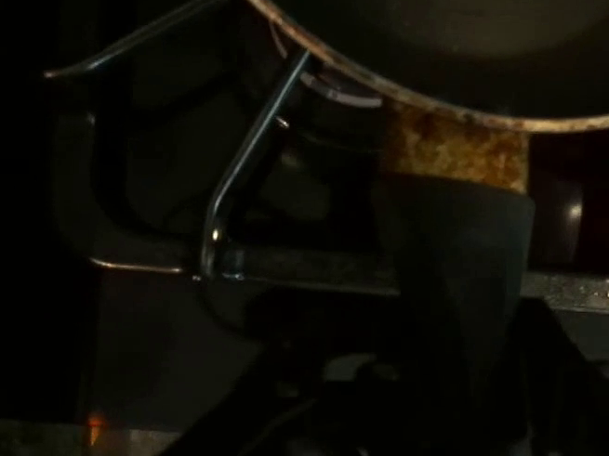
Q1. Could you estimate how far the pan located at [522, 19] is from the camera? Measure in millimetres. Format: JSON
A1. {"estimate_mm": 188}

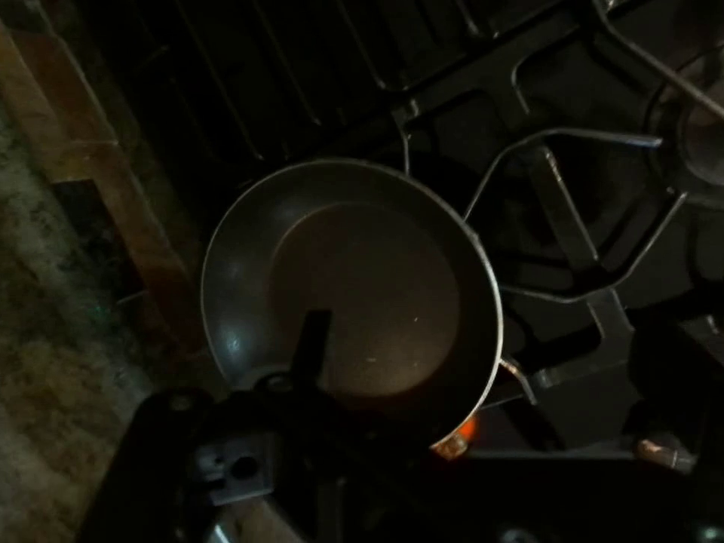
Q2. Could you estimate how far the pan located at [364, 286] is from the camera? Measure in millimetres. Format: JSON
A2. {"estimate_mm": 384}

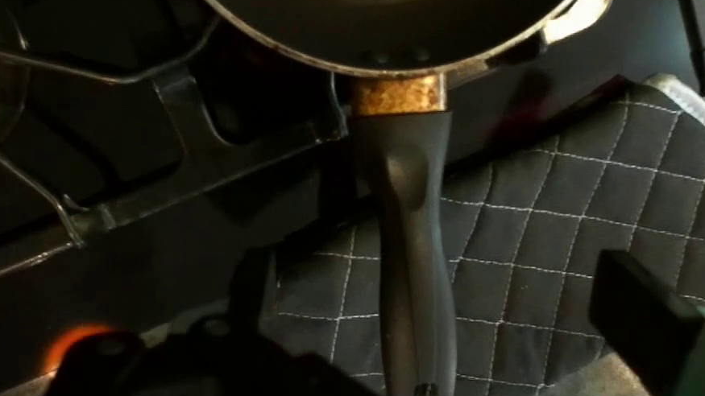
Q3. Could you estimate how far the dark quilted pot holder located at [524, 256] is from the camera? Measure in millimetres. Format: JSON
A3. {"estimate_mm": 352}

